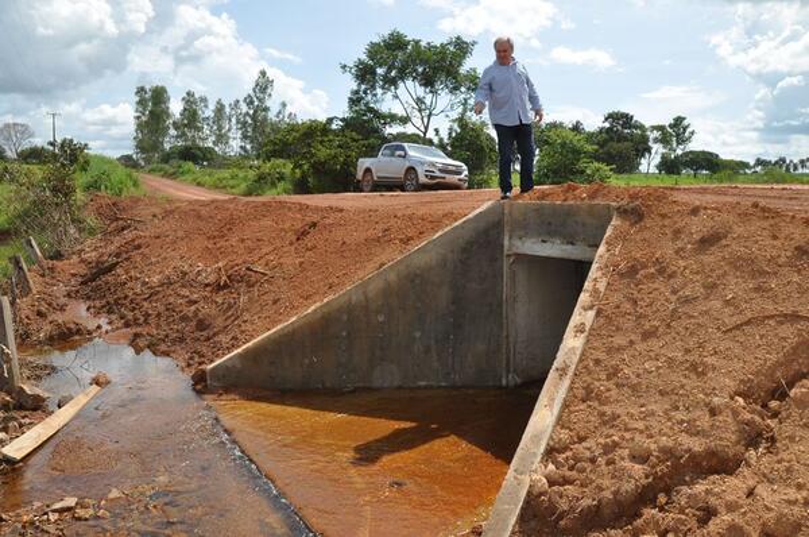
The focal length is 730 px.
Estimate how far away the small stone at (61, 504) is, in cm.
602.7
